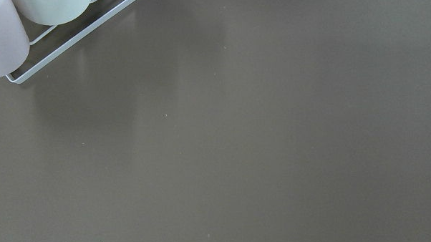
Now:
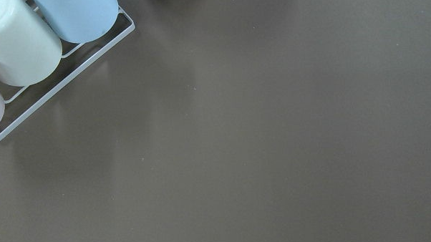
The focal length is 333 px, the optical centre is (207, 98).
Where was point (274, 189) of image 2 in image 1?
[297, 158]
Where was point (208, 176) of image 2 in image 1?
[231, 139]
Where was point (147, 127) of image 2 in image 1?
[172, 83]
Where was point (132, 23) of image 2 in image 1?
out of view
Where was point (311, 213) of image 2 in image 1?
[333, 185]
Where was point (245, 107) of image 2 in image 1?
[275, 72]
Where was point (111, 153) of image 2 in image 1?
[133, 106]
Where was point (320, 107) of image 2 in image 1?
[353, 78]
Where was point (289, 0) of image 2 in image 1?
out of view
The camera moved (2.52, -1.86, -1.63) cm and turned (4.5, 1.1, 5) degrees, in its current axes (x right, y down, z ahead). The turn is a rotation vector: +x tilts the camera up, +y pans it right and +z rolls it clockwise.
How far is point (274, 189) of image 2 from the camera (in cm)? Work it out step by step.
Same point in image 1: (297, 158)
Lens distortion: small
Corrected for the turn = (297, 158) rotated by (-4.5, -1.1, -5) degrees = (298, 177)
Shift in x = 298 - 274 = 24 px
Pixels from centre = 298 - 207 = 91 px
Depth = (focal length × move right - pixels from centre × move ahead) / shift = (333 × 2.52 - 91 × (-1.63)) / 24 = (839.16 - (-148.33)) / 24 = 987.49 / 24 = 41.1 cm
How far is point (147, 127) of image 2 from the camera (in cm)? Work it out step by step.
Same point in image 1: (172, 83)
Lens distortion: small
Corrected for the turn = (172, 83) rotated by (-4.5, -1.1, -5) degrees = (165, 113)
Shift in x = 165 - 147 = 18 px
Pixels from centre = 165 - 207 = -42 px
Depth = (focal length × move right - pixels from centre × move ahead) / shift = (333 × 2.52 - (-42) × (-1.63)) / 18 = (839.16 - 68.46) / 18 = 770.7 / 18 = 42.8 cm
